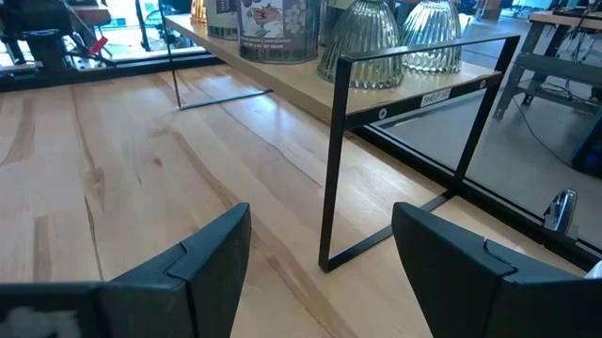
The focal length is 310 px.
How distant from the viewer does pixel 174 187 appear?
352 mm

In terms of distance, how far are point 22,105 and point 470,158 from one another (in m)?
0.690

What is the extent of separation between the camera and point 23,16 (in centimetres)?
52.0

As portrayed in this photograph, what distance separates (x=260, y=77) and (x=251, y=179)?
150mm

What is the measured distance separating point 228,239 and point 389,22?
0.214 meters

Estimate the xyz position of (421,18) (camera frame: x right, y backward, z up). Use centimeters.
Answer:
(10.5, -26.1, 13.0)

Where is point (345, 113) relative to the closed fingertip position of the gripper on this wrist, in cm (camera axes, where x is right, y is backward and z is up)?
(1.6, -6.9, 5.1)

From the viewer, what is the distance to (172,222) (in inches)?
12.07

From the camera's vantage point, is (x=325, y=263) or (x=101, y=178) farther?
(x=101, y=178)

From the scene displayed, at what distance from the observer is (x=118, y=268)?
25.9 cm

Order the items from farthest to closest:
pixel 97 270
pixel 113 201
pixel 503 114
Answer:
pixel 503 114
pixel 113 201
pixel 97 270

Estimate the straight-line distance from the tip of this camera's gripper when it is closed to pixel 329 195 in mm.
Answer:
106

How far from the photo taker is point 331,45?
23.4 centimetres

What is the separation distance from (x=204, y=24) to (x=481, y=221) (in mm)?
410

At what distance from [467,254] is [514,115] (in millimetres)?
3104

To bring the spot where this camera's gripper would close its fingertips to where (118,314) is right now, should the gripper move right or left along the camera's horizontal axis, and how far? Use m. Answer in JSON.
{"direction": "left", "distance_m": 0.034}

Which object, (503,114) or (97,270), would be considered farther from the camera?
(503,114)

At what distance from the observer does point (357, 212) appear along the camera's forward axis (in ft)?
1.083

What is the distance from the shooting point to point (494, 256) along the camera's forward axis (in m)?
0.066

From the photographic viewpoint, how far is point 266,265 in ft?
0.884

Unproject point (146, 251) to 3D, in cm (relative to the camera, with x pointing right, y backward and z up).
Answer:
(-13.9, -27.5, -7.4)

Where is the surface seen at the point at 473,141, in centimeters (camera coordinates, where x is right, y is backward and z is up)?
(18.7, -32.7, 3.1)

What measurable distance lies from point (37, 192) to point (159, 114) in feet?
0.719

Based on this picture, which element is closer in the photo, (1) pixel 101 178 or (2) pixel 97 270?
(2) pixel 97 270

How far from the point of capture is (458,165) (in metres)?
0.352

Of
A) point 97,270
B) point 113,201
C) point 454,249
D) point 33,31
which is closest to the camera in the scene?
point 454,249

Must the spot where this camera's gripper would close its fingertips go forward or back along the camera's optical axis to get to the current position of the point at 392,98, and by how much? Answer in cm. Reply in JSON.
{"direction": "forward", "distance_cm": 9.9}
